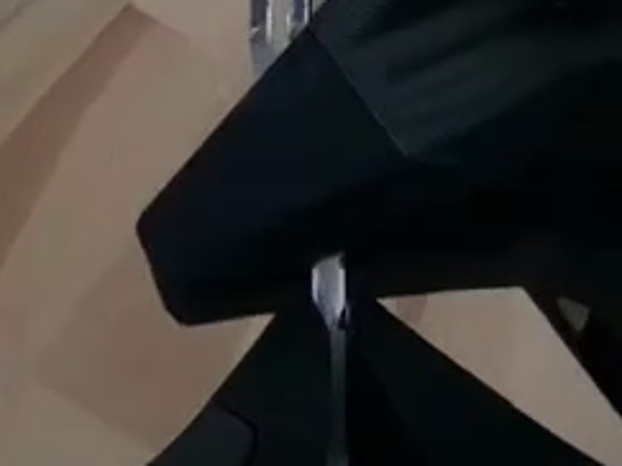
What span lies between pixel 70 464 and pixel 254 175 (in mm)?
128

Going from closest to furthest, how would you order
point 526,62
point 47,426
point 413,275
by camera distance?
point 526,62 < point 413,275 < point 47,426

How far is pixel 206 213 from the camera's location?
108mm

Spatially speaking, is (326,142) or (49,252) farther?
(49,252)

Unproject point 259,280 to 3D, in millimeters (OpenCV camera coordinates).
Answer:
(-7, 6, 110)

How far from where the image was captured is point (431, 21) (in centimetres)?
10.9

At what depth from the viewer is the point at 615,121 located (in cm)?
10.1

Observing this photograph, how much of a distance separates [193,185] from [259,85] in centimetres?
1.7

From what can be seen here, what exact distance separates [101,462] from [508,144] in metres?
0.149

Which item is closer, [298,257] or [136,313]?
[298,257]

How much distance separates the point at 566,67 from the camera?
0.097 metres

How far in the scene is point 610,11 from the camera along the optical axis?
9.9 centimetres

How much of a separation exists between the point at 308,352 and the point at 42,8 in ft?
0.779

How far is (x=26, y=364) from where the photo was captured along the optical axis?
0.214m

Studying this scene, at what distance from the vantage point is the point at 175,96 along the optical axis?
0.292 meters

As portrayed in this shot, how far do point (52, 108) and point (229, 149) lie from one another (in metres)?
0.172

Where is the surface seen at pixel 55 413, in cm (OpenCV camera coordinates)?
(-6.5, 4.6, 21.0)

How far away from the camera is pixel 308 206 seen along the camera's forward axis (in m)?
0.103

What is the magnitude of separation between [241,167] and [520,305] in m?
0.225

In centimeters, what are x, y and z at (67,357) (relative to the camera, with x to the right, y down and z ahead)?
(-6.5, 3.3, 22.0)

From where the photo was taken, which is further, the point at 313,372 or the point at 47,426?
the point at 47,426

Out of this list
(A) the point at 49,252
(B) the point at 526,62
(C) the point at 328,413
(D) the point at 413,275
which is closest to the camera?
(C) the point at 328,413

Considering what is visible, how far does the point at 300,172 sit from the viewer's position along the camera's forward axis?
105mm
